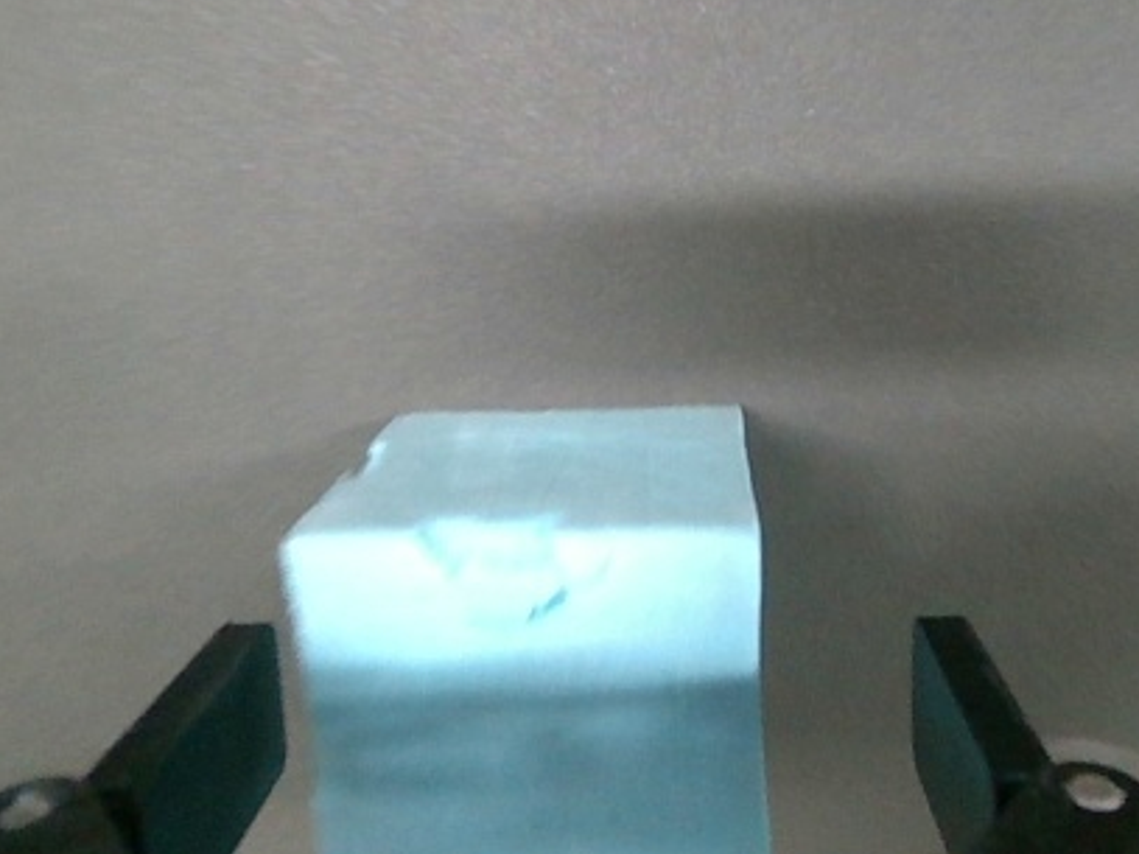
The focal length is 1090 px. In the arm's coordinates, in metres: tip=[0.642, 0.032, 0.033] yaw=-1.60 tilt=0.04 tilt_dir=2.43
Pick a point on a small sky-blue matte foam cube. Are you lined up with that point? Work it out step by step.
Small sky-blue matte foam cube: pixel (535, 673)
Where the gripper would land: (601, 691)
Offset right in the image ≈ -0.005 m
Offset up in the image ≈ 0.019 m
Image right, in the arm's axes = (cos(yaw), sin(yaw)) = (cos(-1.60), sin(-1.60)) = (-0.029, -1.000)
Image up, in the arm's axes = (-sin(yaw), cos(yaw)) = (1.000, -0.029)
Move = offset right * image right + offset up * image up = -0.005 * (-0.029, -1.000) + 0.019 * (1.000, -0.029) = (0.019, 0.004) m
Goal = tip + move = (0.642, 0.032) + (0.019, 0.004) = (0.661, 0.036) m
Distance to move = sqrt(0.019^2 + 0.004^2) = 0.019 m
Lined up (within 0.02 m)? 0.019 < 0.02, so yes
